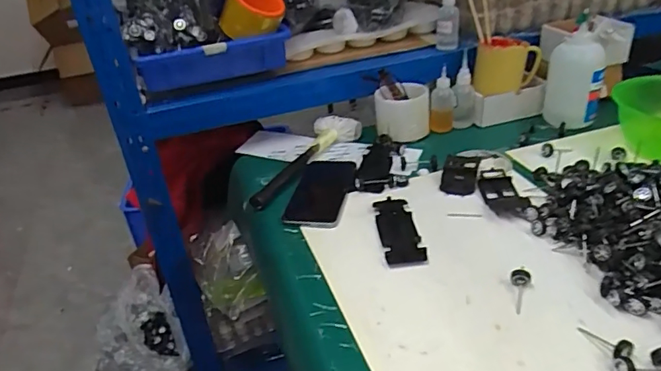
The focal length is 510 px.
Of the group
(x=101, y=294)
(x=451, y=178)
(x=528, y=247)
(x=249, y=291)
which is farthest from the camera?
(x=101, y=294)

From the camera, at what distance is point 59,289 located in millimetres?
1832

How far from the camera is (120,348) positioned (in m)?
1.185

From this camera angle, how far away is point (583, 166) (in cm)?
70.3

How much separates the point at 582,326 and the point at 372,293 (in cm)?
20.3

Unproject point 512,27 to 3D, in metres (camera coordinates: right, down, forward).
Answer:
(0.337, -0.293, 0.941)

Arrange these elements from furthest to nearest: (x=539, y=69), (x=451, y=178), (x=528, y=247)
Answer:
(x=539, y=69) > (x=451, y=178) > (x=528, y=247)

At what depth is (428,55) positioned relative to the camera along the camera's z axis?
91.5cm

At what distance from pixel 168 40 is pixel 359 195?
395mm

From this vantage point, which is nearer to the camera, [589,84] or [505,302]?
[505,302]

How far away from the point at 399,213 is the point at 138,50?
1.565 ft

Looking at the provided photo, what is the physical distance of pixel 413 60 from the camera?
2.971 feet

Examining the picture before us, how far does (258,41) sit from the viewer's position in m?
0.783

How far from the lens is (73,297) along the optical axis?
1822mm

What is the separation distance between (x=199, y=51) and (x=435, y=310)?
1.704 ft

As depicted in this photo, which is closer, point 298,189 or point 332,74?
point 298,189

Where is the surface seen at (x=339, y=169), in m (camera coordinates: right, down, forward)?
(0.013, -0.024, 0.768)

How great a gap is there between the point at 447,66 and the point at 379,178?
0.240m

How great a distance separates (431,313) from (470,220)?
17.0cm

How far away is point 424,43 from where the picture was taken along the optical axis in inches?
37.98

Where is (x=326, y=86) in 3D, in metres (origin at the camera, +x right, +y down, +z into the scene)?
(-0.007, -0.164, 0.840)

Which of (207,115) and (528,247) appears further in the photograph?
(207,115)

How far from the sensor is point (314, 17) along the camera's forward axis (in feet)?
3.140
